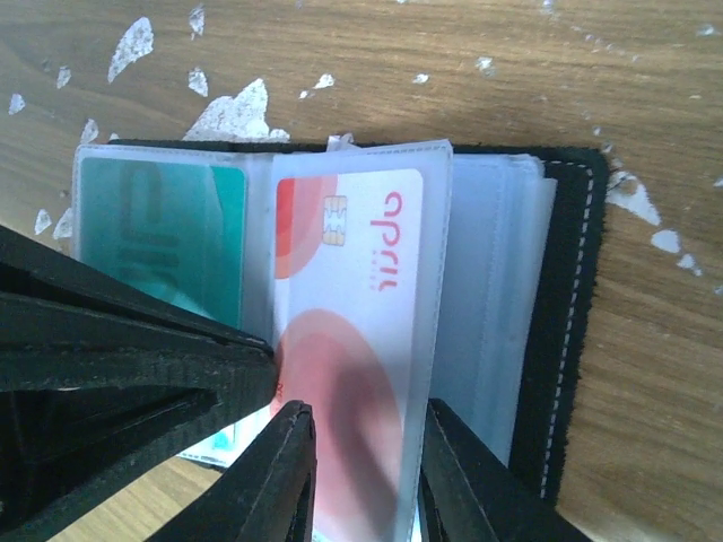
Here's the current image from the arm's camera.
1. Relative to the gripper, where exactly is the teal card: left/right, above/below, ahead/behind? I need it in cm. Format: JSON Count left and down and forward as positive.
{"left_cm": 6.0, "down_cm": -2.7, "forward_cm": 5.2}
